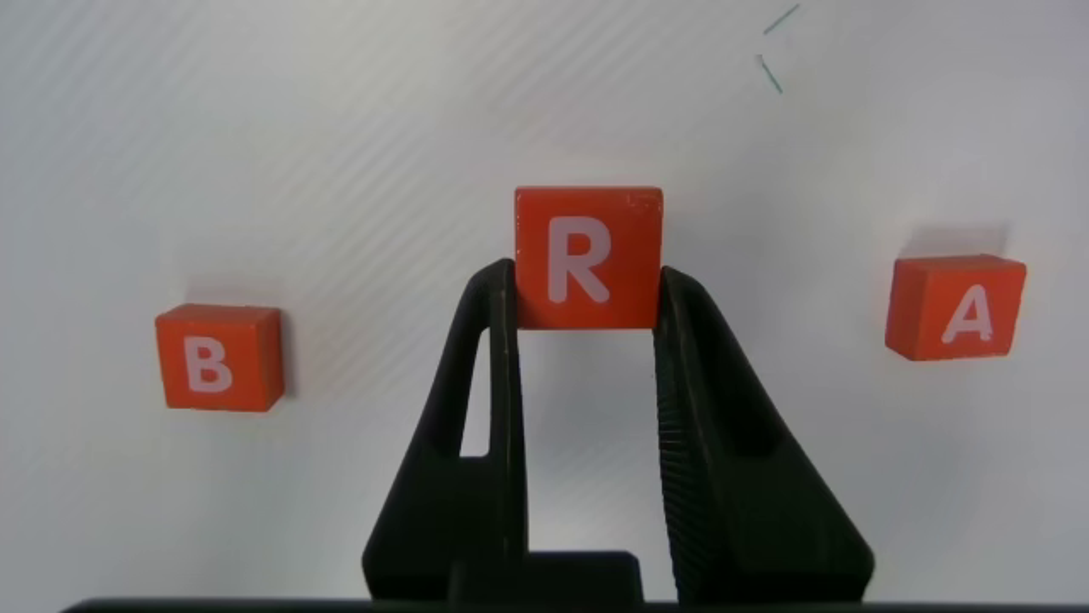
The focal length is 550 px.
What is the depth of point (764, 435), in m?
0.08
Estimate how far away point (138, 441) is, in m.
0.18
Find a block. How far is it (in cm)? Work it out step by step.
Pixel: (587, 229)
Endpoints: (516, 257), (659, 257)
Span in pixels = 659 - 516 = 143 px
True span ≈ 2.9 cm
Depth = focal length * true span / span in pixels = 550 * 2.9 / 143 = 11.2 cm
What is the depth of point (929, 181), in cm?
16.6
